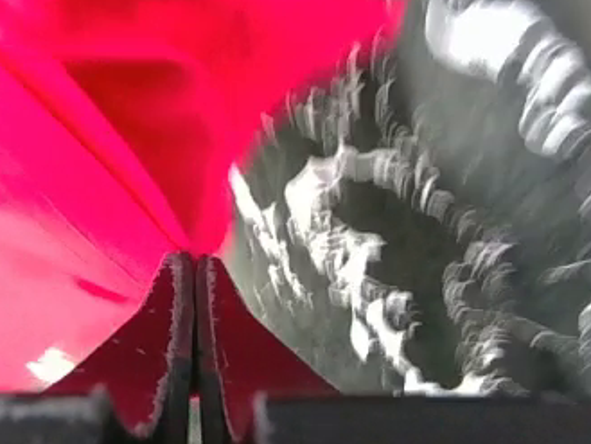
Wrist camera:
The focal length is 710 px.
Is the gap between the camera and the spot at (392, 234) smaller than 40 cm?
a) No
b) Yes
b
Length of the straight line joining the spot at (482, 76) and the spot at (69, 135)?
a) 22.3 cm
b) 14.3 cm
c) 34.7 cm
b
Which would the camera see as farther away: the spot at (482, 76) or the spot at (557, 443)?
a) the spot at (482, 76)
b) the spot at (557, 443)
a
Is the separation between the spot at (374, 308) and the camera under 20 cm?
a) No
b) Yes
a
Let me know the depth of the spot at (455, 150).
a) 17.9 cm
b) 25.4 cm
b
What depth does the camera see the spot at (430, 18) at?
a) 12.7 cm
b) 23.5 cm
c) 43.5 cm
b
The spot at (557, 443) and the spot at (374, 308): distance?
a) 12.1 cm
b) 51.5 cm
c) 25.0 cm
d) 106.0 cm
c
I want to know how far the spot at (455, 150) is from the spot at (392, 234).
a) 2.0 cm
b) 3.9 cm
b
